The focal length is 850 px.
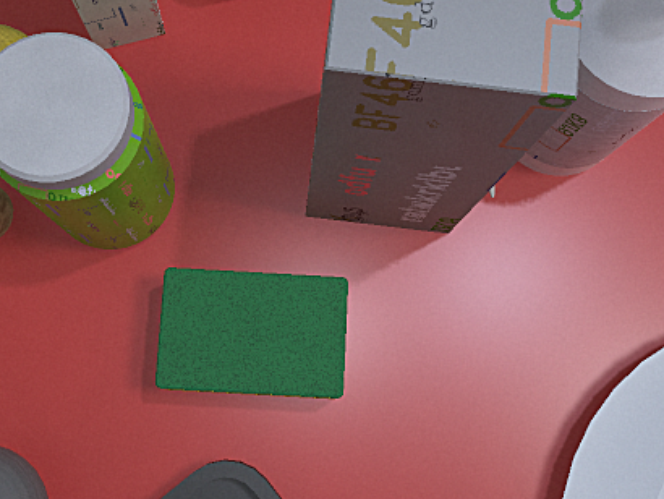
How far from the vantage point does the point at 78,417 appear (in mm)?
425

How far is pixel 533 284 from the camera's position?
0.452m

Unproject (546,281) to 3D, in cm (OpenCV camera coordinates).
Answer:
(11.3, 1.7, 45.3)

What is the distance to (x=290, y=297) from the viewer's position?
408mm

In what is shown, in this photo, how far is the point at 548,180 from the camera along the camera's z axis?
463 mm

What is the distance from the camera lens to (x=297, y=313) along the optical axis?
40.7 cm

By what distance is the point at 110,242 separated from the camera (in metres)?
0.418

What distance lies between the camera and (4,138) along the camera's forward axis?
0.316 m

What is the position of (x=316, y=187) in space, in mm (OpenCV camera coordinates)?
(-7, -29, 390)

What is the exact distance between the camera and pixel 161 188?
0.404m

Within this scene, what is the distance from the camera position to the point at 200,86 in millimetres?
461
